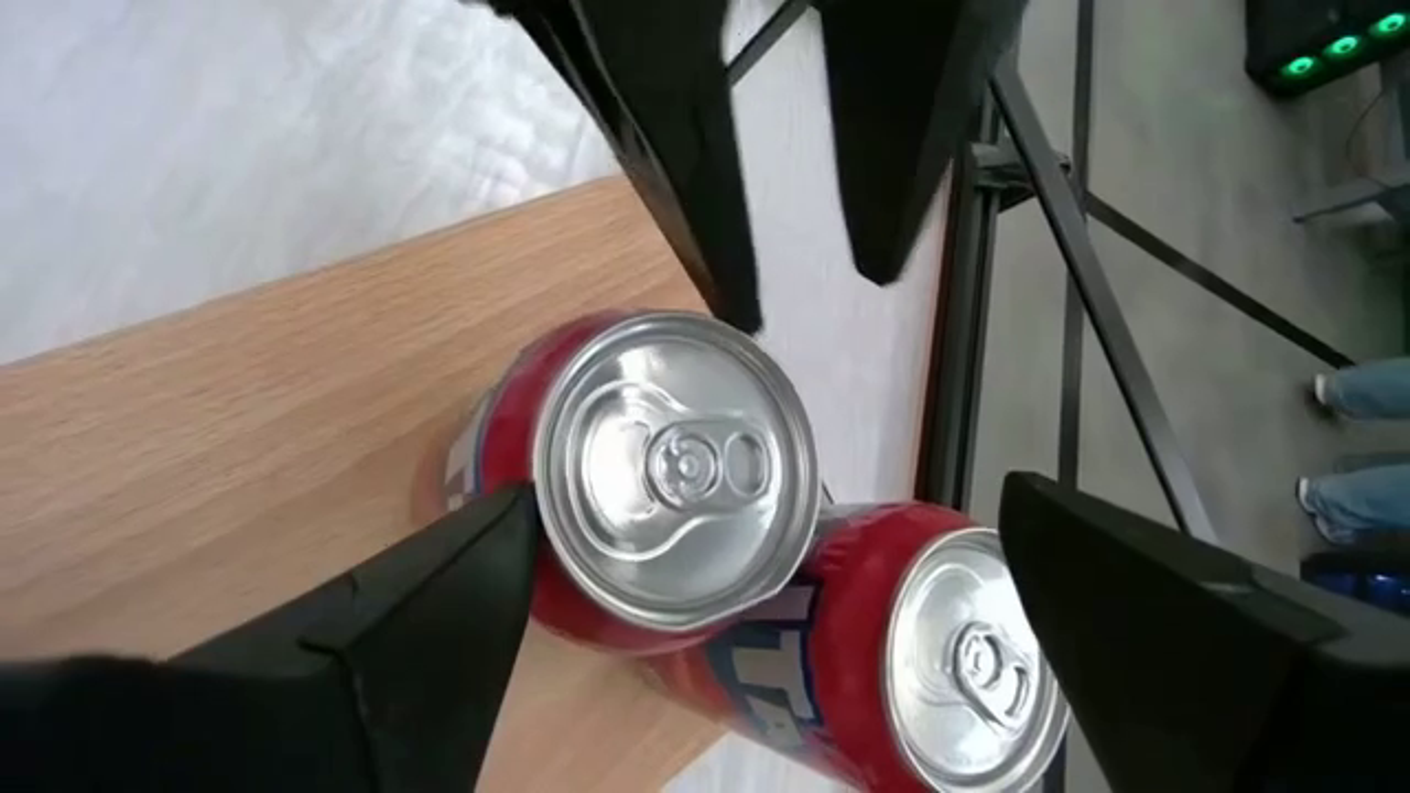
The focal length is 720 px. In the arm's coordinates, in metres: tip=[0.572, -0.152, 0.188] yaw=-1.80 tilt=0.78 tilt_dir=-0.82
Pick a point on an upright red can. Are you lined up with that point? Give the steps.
Upright red can: at (670, 476)
Where the gripper would land if lowered straight down: (705, 526)
Offset right in the image ≈ -0.007 m
Offset up in the image ≈ 0.009 m
Image right, in the arm's axes = (cos(yaw), sin(yaw)) = (cos(-1.80), sin(-1.80)) = (-0.227, -0.974)
Image up, in the arm's axes = (-sin(yaw), cos(yaw)) = (0.974, -0.227)
Move = offset right · image right + offset up · image up = -0.007 · (-0.227, -0.974) + 0.009 · (0.974, -0.227) = (0.010, 0.005) m
Target = tip + move = (0.572, -0.152) + (0.010, 0.005) = (0.582, -0.147) m
Distance to move = √(0.010² + 0.005²) = 0.011 m
Lined up (within 0.02 m)? 0.011 < 0.02, so yes
